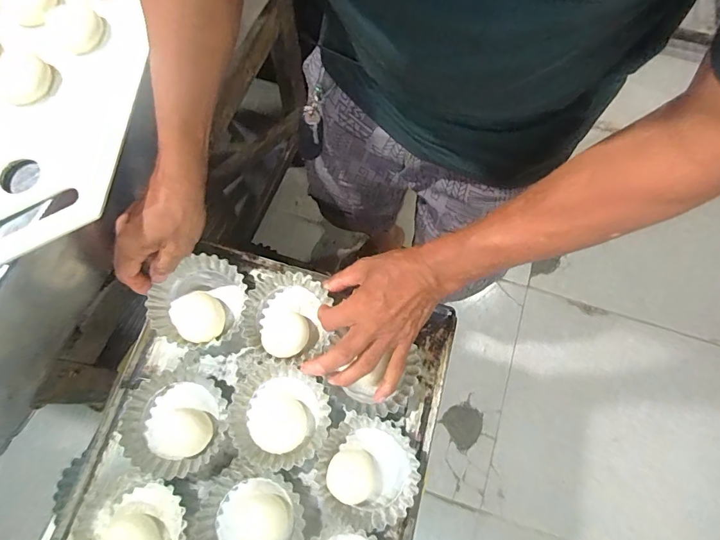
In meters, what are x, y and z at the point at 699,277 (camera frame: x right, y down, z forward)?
(0.963, 0.021, 1.196)

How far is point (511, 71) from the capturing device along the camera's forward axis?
31.0 cm

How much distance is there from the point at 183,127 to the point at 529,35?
283 millimetres

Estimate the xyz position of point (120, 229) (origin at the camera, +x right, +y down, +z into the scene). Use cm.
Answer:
(-22.8, -3.8, 40.1)

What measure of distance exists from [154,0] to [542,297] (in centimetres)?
111.7

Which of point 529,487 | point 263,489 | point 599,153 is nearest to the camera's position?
point 599,153

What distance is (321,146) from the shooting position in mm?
583

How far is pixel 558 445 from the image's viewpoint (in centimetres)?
105.9

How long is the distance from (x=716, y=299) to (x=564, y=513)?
72.2 centimetres

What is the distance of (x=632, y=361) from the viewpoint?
1.109 metres

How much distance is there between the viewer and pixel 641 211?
11.48 inches

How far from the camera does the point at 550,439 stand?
1.063m

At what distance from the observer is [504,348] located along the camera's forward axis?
114.3 cm

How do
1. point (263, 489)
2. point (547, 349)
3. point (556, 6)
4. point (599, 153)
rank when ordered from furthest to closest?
point (547, 349)
point (263, 489)
point (599, 153)
point (556, 6)

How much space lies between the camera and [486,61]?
0.296 metres

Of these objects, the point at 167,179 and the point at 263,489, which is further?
the point at 263,489

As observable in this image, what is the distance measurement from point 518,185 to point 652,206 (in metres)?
0.206

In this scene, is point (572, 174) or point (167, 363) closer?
point (572, 174)

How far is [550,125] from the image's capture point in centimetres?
42.4

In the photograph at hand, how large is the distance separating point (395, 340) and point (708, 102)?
0.966ft

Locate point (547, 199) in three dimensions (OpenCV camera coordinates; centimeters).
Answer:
(14.8, -5.6, 33.3)

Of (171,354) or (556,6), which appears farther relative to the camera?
(171,354)

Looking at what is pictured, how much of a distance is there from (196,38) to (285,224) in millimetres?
884
